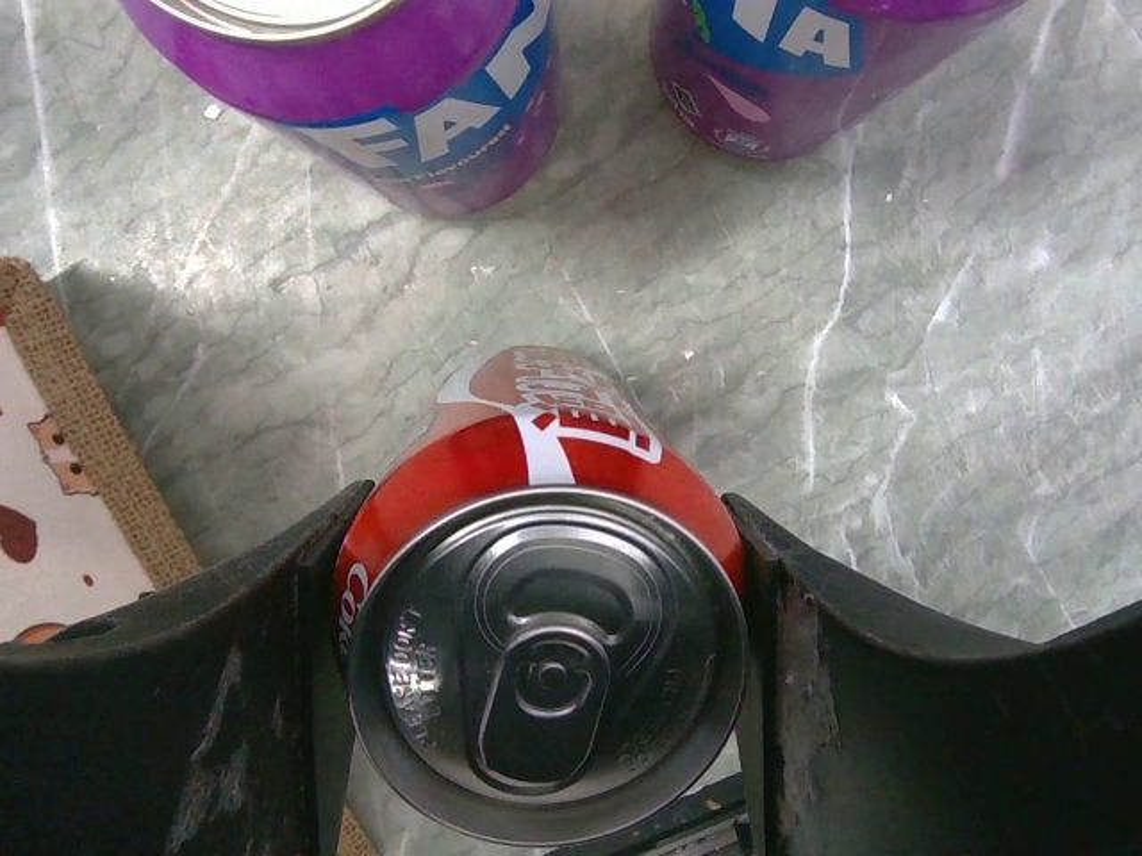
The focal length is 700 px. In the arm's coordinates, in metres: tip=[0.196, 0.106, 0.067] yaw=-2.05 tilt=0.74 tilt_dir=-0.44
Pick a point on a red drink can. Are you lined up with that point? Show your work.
Red drink can: pixel (537, 584)
Going straight down, the gripper lands at: (569, 502)
Offset right in the image: about -0.001 m
Offset up in the image: about 0.003 m
Image right, in the arm's axes = (cos(yaw), sin(yaw)) = (cos(-2.05), sin(-2.05)) = (-0.461, -0.887)
Image up, in the arm's axes = (-sin(yaw), cos(yaw)) = (0.887, -0.461)
Move = offset right * image right + offset up * image up = -0.001 * (-0.461, -0.887) + 0.003 * (0.887, -0.461) = (0.003, 0.000) m
Target = tip + move = (0.196, 0.106) + (0.003, 0.000) = (0.199, 0.106) m
Length of the move = sqrt(0.003^2 + 0.000^2) = 0.003 m
Lined up (within 0.02 m)? 0.003 < 0.02, so yes
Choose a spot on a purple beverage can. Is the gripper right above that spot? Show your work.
Purple beverage can: pixel (430, 97)
Going straight down, the gripper lands at: (569, 502)
Offset right in the image: about -0.019 m
Offset up in the image: about 0.071 m
Image right, in the arm's axes = (cos(yaw), sin(yaw)) = (cos(-2.05), sin(-2.05)) = (-0.461, -0.887)
Image up, in the arm's axes = (-sin(yaw), cos(yaw)) = (0.887, -0.461)
Move = offset right * image right + offset up * image up = -0.019 * (-0.461, -0.887) + 0.071 * (0.887, -0.461) = (0.072, -0.016) m
Target = tip + move = (0.196, 0.106) + (0.072, -0.016) = (0.268, 0.090) m
Length of the move = sqrt(0.072^2 + (-0.016)^2) = 0.074 m
Lined up (within 0.02 m)? 0.074 >= 0.02, so no
